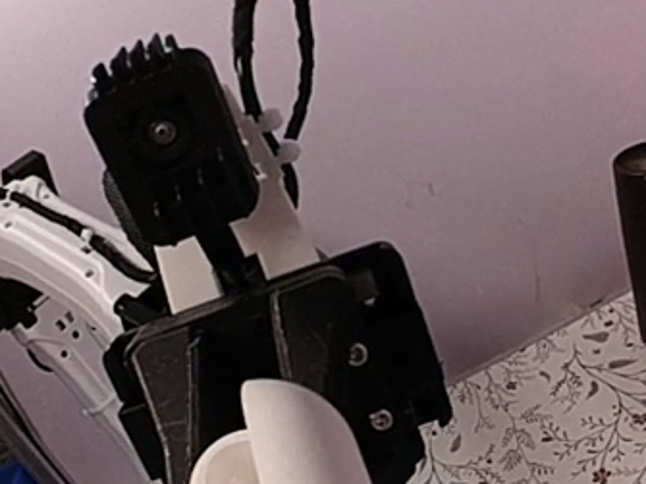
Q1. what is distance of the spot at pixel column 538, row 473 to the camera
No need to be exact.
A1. approximately 56 centimetres

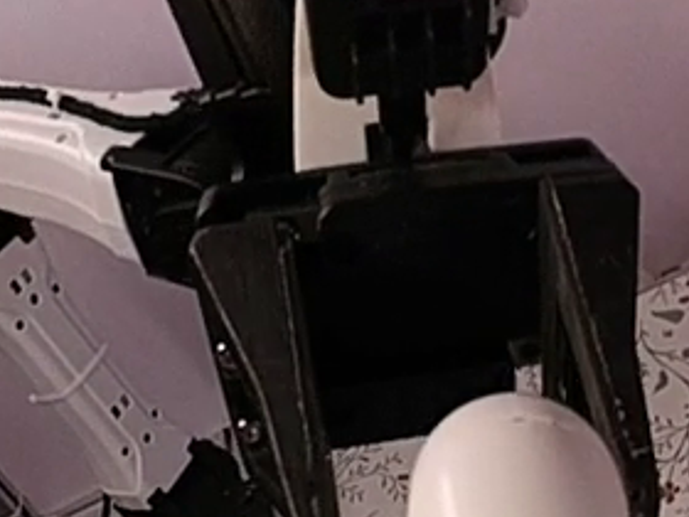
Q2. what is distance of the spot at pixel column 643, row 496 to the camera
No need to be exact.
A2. approximately 13 centimetres

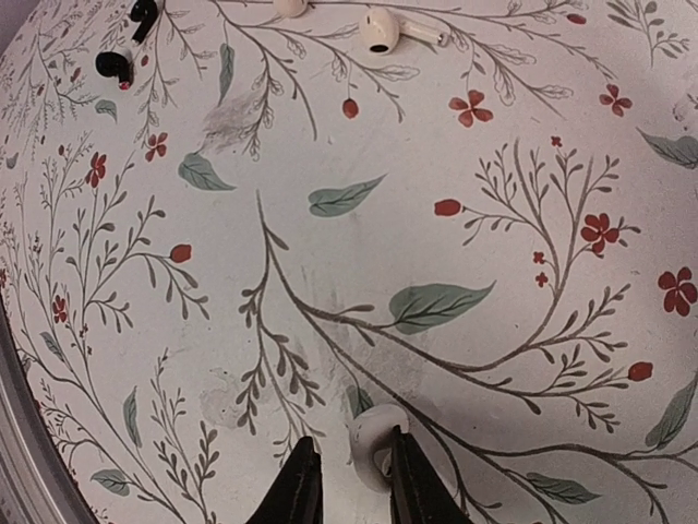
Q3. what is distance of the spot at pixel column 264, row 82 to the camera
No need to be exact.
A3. approximately 14 centimetres

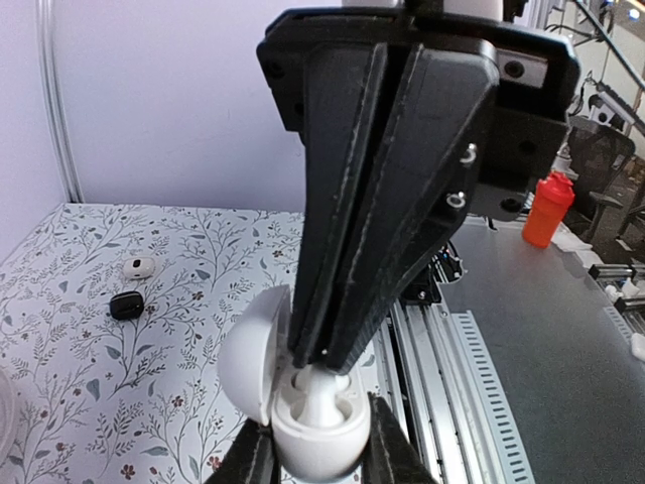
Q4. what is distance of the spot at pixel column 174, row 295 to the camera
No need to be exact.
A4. approximately 48 centimetres

